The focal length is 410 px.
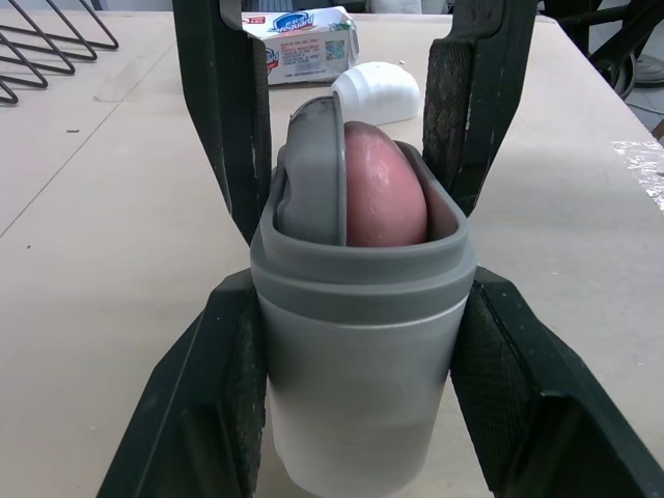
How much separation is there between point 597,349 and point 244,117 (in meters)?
0.165

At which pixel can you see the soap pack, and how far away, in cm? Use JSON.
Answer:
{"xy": [302, 47], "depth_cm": 31.3}

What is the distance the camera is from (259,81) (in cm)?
8.3

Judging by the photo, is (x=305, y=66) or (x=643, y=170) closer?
(x=643, y=170)

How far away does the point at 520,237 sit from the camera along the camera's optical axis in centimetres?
20.9

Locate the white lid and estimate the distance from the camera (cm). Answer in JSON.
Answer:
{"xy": [378, 91], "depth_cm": 27.7}

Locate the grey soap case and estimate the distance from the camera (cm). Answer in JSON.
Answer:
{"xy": [363, 394], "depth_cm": 7.3}

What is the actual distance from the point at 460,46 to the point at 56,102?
0.337m

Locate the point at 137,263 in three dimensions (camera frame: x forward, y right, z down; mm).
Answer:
(196, -94, 8)

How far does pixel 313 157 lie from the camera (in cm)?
7.1

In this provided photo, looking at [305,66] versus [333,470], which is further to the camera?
[305,66]

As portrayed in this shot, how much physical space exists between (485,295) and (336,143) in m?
0.039

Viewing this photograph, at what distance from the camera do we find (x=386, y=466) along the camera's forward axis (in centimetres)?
8.9

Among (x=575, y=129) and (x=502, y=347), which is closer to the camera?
(x=502, y=347)

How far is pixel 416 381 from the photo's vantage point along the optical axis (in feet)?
0.244

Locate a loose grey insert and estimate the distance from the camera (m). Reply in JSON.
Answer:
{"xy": [310, 176], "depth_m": 0.070}

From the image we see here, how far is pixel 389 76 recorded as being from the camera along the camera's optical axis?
11.11 inches

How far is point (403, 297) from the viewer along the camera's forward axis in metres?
0.062

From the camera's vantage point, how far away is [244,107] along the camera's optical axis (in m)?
0.078

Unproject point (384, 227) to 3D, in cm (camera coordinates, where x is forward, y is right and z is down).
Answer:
(7.4, 0.9, -0.4)

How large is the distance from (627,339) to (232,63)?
0.598 feet
